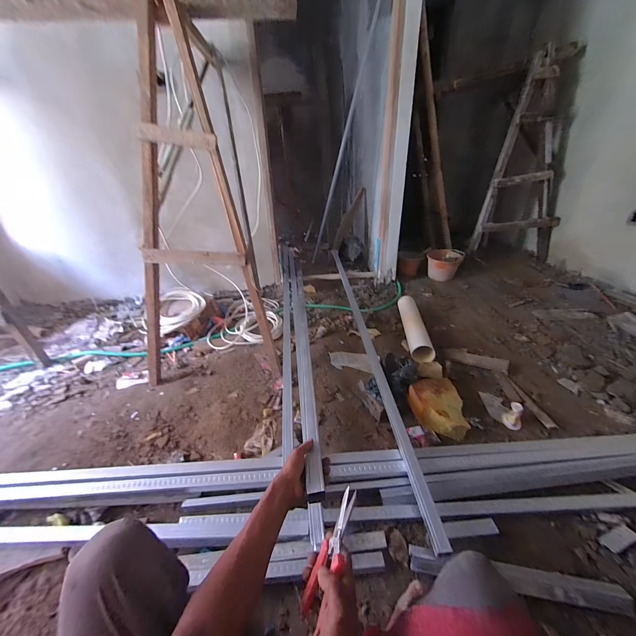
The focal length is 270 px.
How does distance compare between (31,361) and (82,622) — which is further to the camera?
(31,361)

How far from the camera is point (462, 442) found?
104.4 centimetres

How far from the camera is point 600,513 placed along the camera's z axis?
0.739 metres

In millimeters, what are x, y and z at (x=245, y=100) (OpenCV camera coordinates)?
(-418, -1260, 1566)

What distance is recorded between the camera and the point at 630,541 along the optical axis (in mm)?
685

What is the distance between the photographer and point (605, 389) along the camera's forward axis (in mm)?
1165

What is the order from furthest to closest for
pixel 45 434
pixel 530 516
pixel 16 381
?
pixel 16 381 > pixel 45 434 > pixel 530 516

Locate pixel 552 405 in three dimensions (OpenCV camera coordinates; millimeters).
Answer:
(1026, 384, 1186)

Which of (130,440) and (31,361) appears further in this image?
(31,361)

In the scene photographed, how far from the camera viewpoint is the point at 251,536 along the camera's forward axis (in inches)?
16.62

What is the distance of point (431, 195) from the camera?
2.500 metres

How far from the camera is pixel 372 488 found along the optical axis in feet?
2.730

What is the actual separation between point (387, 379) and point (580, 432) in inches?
30.98

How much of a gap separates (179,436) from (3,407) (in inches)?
35.22

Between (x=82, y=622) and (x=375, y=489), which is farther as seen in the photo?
(x=375, y=489)

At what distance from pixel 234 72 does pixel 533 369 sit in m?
2.233

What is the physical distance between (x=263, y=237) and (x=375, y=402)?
4.812 ft

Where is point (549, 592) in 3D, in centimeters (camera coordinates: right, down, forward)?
(53.8, 63.6, 62.9)

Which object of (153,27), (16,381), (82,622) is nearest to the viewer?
(82,622)

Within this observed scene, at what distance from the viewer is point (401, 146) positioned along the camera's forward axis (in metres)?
1.763

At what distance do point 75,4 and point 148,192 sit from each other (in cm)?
79.1

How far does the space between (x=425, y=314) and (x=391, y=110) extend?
4.424ft

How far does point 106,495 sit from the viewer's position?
840 millimetres
